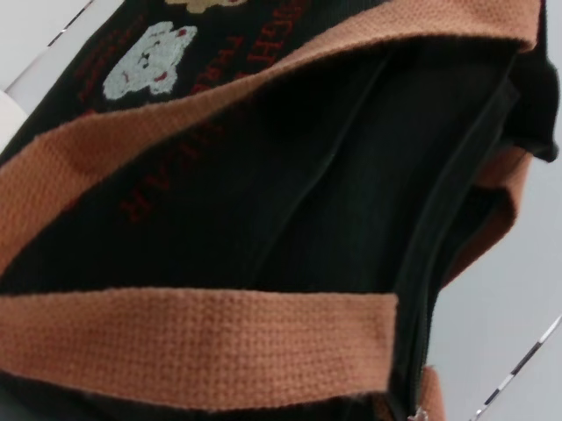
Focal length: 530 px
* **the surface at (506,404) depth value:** 45 cm
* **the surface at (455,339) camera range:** 49 cm
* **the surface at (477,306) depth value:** 50 cm
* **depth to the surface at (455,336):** 49 cm
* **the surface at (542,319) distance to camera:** 48 cm
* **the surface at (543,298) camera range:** 49 cm
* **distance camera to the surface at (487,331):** 49 cm
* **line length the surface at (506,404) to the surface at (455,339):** 7 cm
